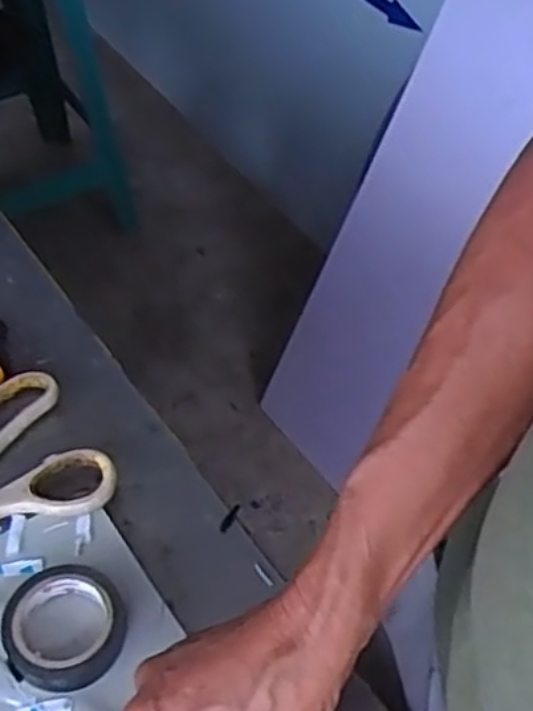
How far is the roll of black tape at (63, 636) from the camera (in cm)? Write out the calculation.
Opposite edges: (63, 564), (63, 692)
Real size ≈ 6.4 cm
Size in pixels = 692 − 564 = 128 px
Focal length ≈ 860 px
Distance from the camera = focal length × real size / size in pixels = 860 × 6.4 / 128 = 43.0 cm
